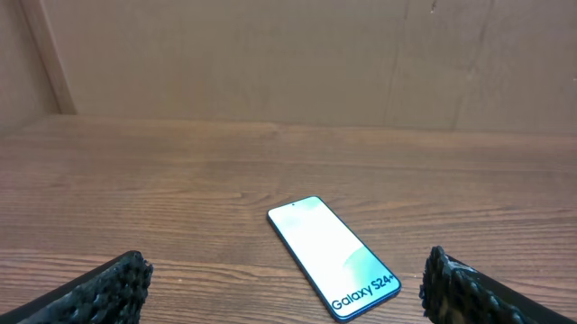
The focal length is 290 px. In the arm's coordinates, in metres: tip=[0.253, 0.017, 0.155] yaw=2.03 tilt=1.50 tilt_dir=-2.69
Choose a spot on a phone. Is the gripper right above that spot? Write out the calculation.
Phone: at (332, 256)
Spot straight below the gripper: below the picture
Gap right in the picture: about 0.052 m
Gap up in the picture: about 0.148 m
Picture right, in the arm's axes = (cos(yaw), sin(yaw)) = (cos(2.03), sin(2.03)) = (-0.443, 0.896)
Picture up, in the arm's axes = (-sin(yaw), cos(yaw)) = (-0.896, -0.443)
Move = gap right * picture right + gap up * picture up = 0.052 * (-0.443, 0.896) + 0.148 * (-0.896, -0.443) = (-0.156, -0.019) m
Goal = tip + move = (0.253, 0.017) + (-0.156, -0.019) = (0.097, -0.002) m
Distance to move = sqrt((-0.156)^2 + (-0.019)^2) = 0.157 m
Lined up (within 0.02 m)? 0.157 >= 0.02, so no
